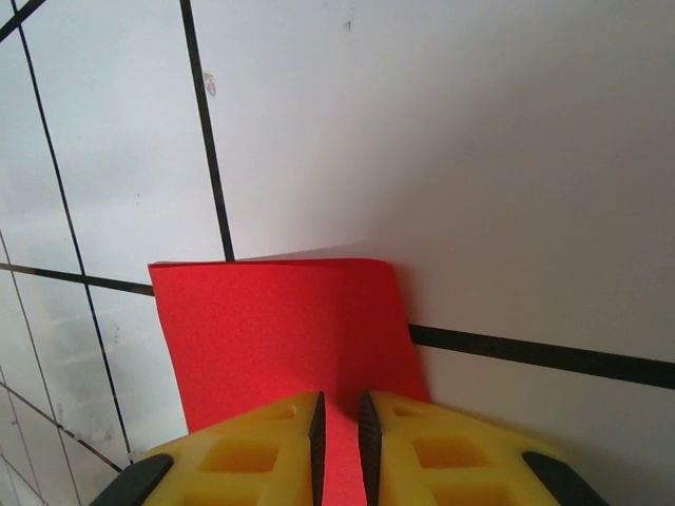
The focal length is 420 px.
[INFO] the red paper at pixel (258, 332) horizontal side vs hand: left
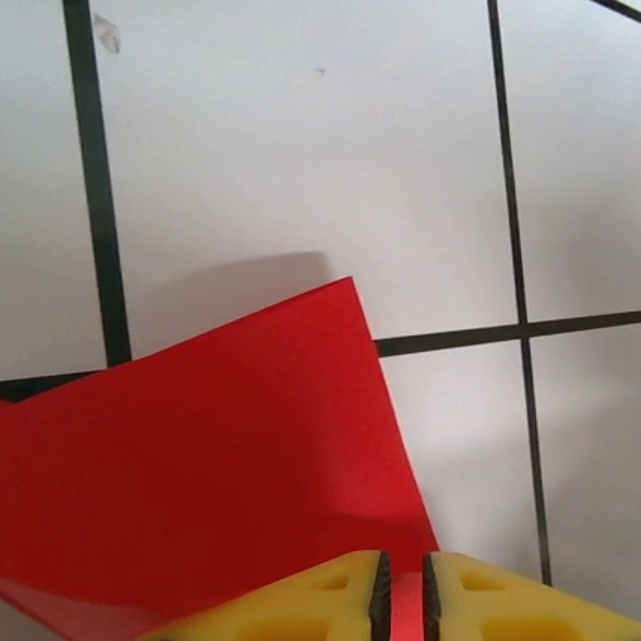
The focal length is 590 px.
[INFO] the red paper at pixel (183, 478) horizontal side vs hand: left
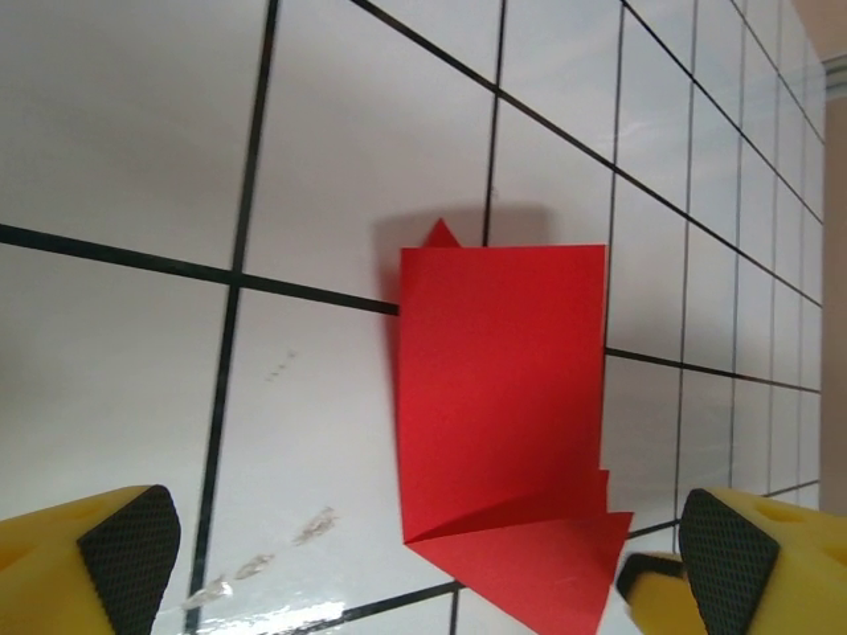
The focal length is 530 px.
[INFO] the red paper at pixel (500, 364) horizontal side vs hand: right
